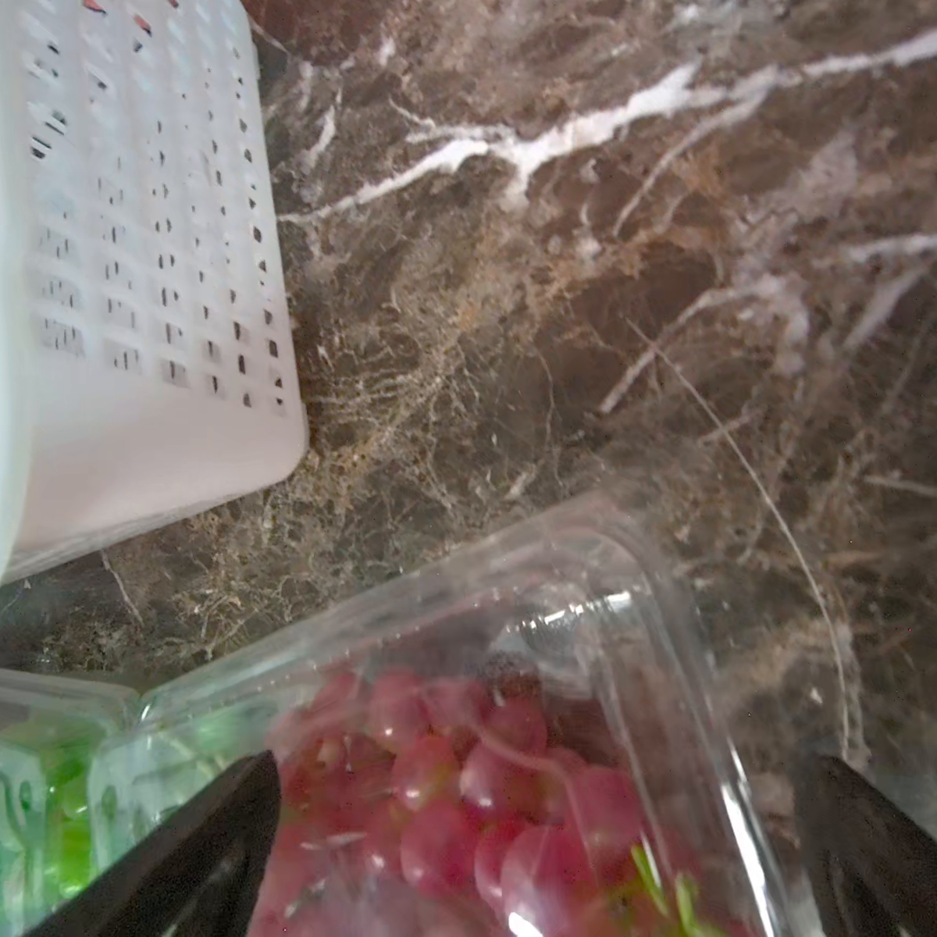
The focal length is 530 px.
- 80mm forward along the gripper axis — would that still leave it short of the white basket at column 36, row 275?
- no
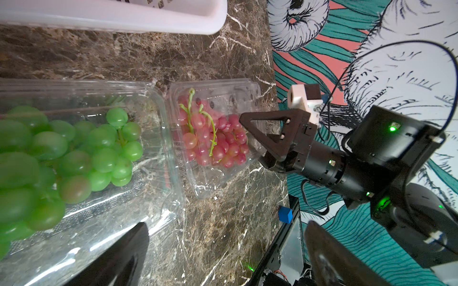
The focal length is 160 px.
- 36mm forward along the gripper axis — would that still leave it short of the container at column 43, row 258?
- no
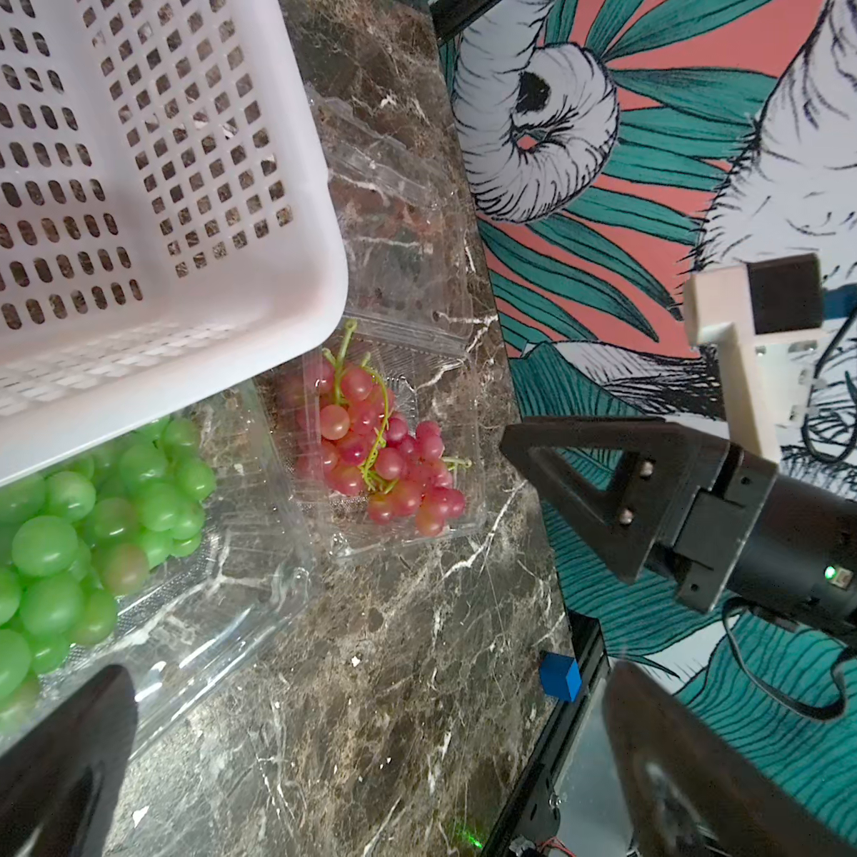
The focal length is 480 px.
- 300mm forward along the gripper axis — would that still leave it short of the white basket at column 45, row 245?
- no
